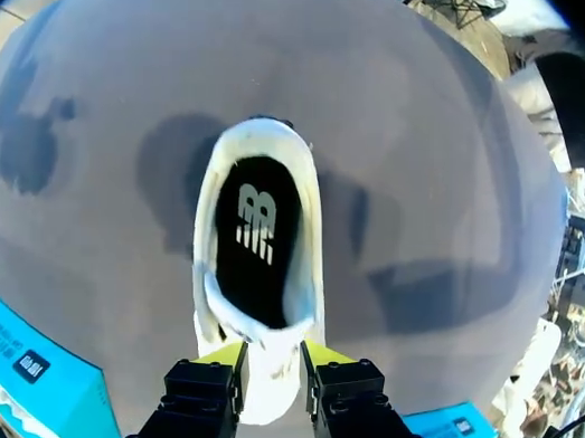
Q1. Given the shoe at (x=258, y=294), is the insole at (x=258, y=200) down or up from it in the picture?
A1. up

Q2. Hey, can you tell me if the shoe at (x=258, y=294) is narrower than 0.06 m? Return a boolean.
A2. false

